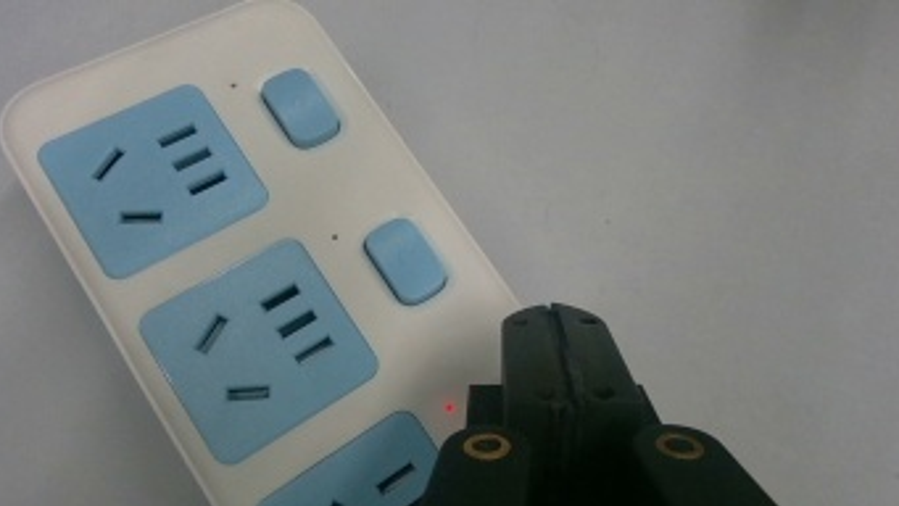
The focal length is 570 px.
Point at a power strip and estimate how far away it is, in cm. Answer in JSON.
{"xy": [296, 288], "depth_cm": 11.5}
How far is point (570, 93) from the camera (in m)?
0.17
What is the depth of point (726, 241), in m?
0.17
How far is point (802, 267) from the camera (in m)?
0.17
